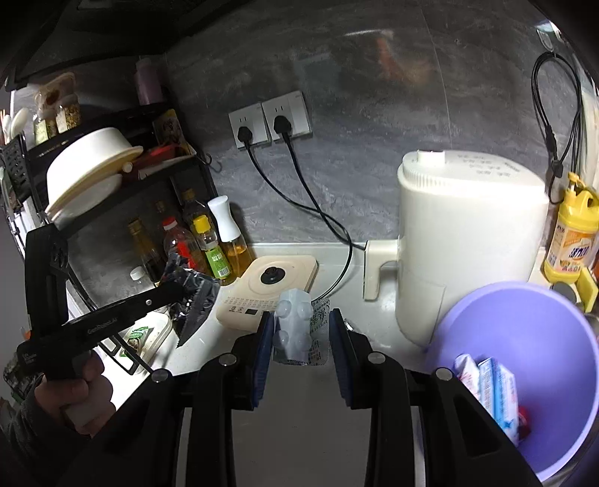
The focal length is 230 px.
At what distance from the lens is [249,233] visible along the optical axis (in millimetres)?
606

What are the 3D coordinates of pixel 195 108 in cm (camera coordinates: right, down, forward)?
(-25.3, -35.9, 43.5)

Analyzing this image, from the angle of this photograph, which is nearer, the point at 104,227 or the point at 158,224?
the point at 104,227

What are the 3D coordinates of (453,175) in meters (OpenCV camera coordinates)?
(0.157, -0.083, 0.187)

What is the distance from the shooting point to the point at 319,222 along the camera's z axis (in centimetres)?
51.3

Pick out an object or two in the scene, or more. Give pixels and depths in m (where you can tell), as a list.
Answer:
- pale plastic blister tray (294, 326)
- yellow detergent bottle (573, 232)
- white air fryer (461, 240): 0.189 m
- clear printed wrapper (318, 337)
- purple trash bin (524, 337)

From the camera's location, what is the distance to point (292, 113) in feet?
1.235

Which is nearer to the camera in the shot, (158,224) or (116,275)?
(116,275)

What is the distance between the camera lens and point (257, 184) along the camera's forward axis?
0.510 metres

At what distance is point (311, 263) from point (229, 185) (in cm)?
27.9

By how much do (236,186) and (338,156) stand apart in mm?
262

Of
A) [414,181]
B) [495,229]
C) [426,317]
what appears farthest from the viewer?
[426,317]

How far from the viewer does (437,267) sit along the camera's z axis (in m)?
0.222

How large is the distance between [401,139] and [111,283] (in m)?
0.722

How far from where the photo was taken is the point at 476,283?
198 millimetres

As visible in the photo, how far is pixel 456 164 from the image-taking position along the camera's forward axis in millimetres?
217

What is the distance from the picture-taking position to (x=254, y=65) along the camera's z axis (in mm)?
342

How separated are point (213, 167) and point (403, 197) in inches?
18.26
